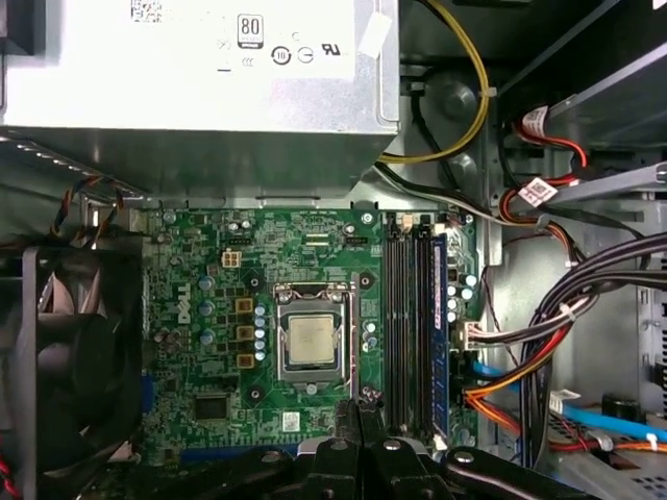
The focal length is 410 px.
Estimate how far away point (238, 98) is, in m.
0.138
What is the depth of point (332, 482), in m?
0.087
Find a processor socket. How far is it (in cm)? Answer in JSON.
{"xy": [314, 311], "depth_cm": 27.6}
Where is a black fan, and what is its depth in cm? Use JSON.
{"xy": [75, 374], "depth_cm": 15.9}
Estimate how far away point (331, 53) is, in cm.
14.1
